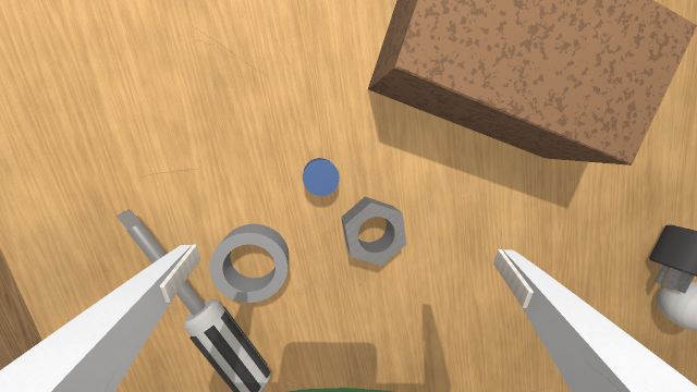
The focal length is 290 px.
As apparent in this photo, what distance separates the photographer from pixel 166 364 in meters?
0.206

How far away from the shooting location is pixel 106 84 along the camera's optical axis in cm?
16.8

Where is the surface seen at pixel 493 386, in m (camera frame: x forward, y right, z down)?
(0.254, 0.128, 0.167)

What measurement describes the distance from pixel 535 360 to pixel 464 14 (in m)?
0.283

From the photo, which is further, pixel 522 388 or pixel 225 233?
pixel 522 388

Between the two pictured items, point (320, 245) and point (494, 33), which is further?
point (320, 245)

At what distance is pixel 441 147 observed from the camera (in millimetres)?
205

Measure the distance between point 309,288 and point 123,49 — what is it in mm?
188

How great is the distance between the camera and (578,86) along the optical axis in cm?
14.6

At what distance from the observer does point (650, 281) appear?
25.7 centimetres

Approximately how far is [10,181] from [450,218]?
0.922ft

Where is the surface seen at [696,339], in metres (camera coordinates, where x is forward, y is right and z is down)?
(0.279, 0.337, 0.139)

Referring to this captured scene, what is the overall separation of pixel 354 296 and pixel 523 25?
0.193m

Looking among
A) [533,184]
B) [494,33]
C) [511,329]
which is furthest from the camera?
[511,329]

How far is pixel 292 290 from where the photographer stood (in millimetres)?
209

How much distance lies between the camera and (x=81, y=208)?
17.8 cm

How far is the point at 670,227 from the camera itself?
23.7 cm
